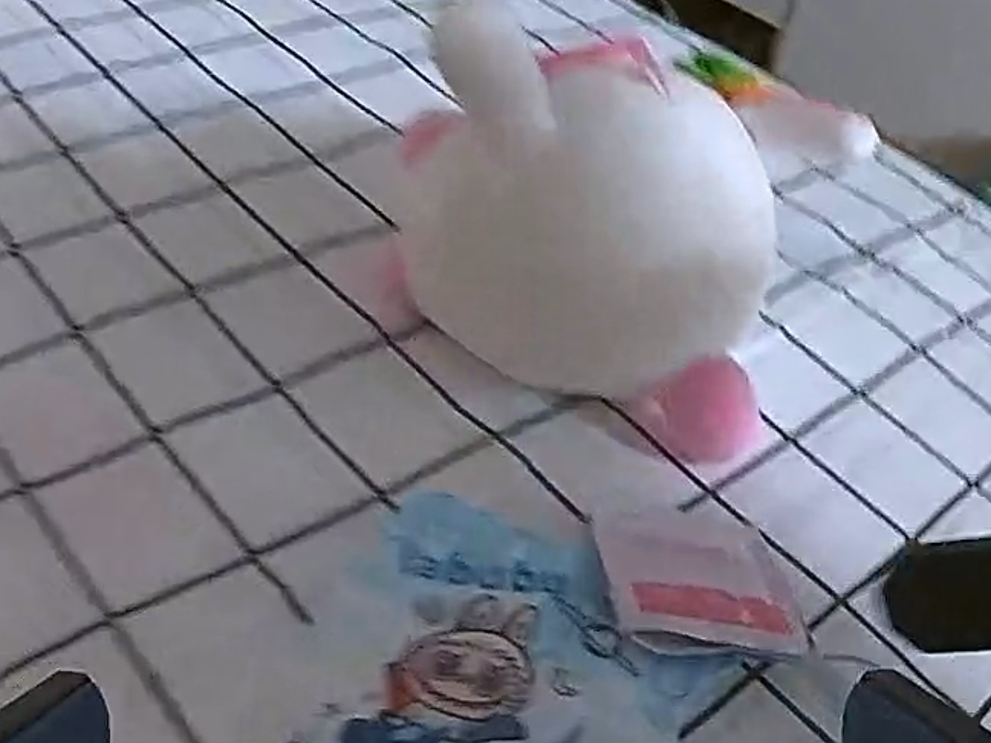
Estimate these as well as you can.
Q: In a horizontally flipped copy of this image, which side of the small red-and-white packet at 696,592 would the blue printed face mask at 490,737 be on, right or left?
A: right
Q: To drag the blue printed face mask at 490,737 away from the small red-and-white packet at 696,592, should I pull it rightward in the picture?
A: no
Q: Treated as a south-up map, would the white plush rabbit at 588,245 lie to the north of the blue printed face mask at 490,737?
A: no
